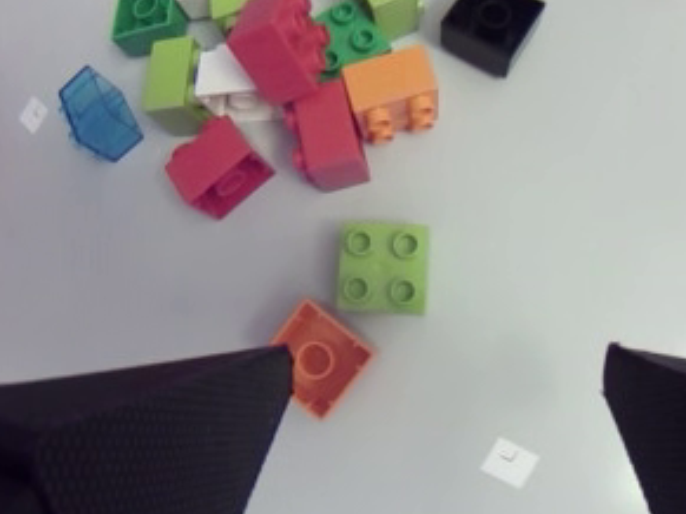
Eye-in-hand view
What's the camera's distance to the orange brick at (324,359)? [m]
About 0.186 m from the camera.
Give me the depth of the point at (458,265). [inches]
It's roughly 7.9 in from the lens.
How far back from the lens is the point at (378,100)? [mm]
It's 182 mm away.
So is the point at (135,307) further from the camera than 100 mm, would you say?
yes
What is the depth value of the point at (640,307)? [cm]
Its depth is about 18.6 cm.
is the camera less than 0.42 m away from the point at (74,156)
yes
